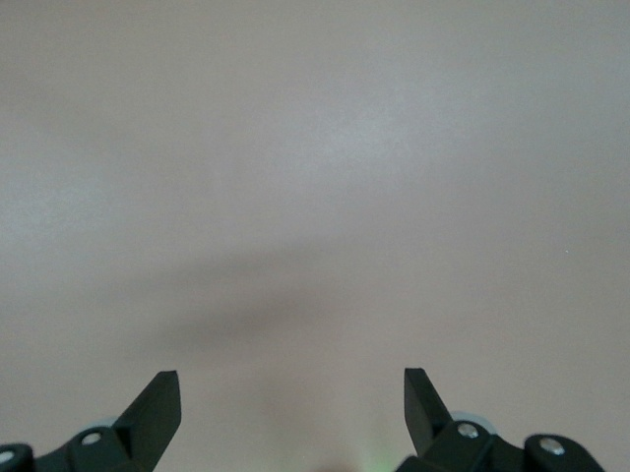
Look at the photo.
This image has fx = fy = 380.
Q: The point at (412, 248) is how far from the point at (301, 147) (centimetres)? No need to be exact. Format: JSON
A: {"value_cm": 25}
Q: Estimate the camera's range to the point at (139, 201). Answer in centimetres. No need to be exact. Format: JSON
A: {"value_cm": 64}
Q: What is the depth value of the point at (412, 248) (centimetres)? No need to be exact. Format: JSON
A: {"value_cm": 65}
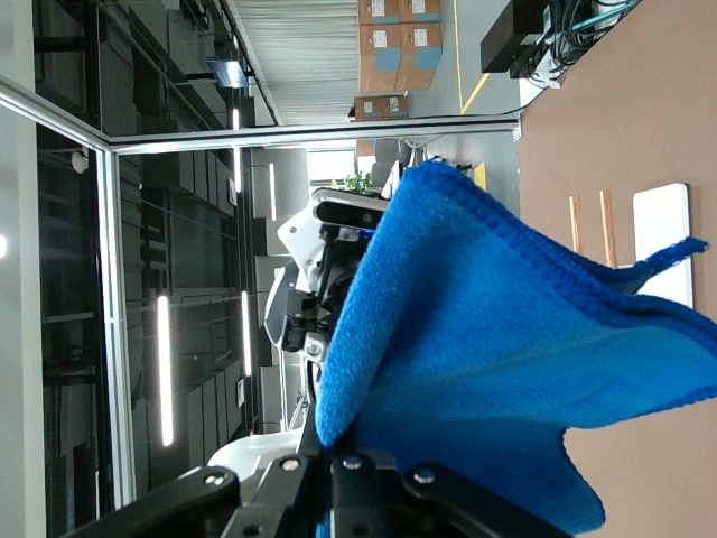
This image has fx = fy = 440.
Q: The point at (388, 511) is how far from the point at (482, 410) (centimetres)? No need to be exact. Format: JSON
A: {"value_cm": 8}
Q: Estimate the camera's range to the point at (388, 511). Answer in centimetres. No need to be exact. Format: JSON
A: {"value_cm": 9}
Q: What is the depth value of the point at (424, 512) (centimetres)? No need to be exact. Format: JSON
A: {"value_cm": 10}
